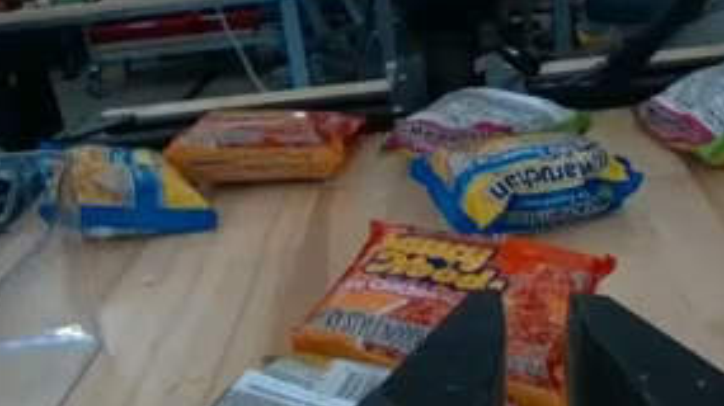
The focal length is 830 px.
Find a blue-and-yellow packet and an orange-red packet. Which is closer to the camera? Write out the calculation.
Blue-and-yellow packet: at (522, 183), depth ≈ 52.5 cm
Orange-red packet: at (420, 270), depth ≈ 42.8 cm
Depths: 42.8 < 52.5
Closer to the camera: orange-red packet
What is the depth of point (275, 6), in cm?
344.6
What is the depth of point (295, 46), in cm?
303.5
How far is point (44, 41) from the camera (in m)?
3.263
